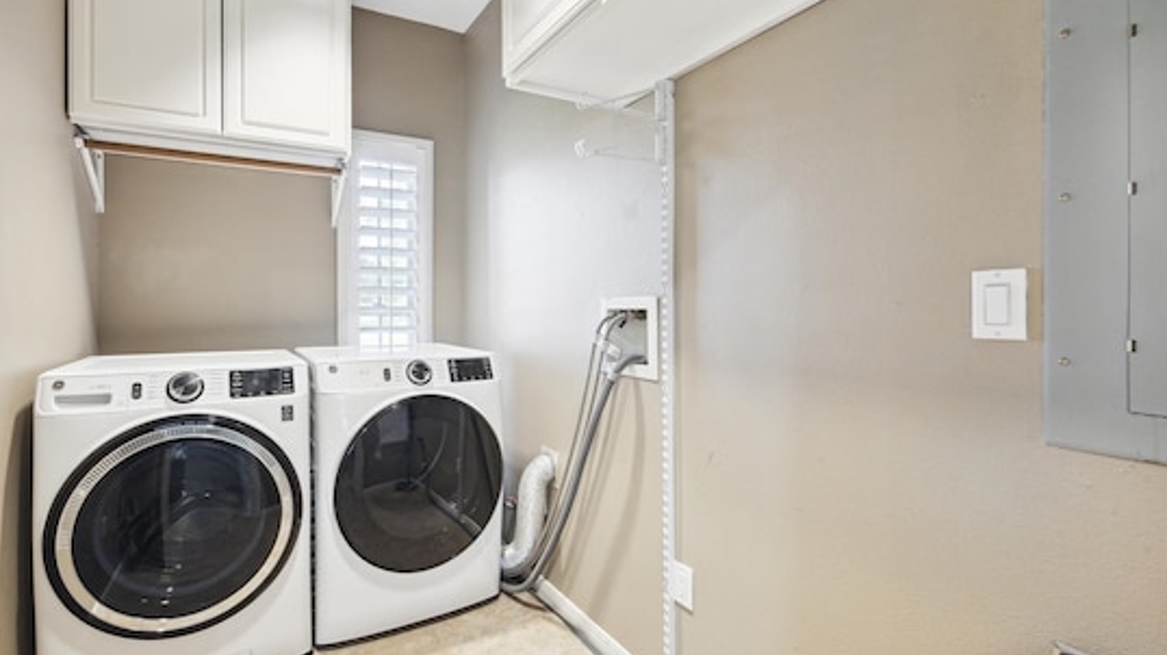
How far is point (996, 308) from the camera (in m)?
0.86
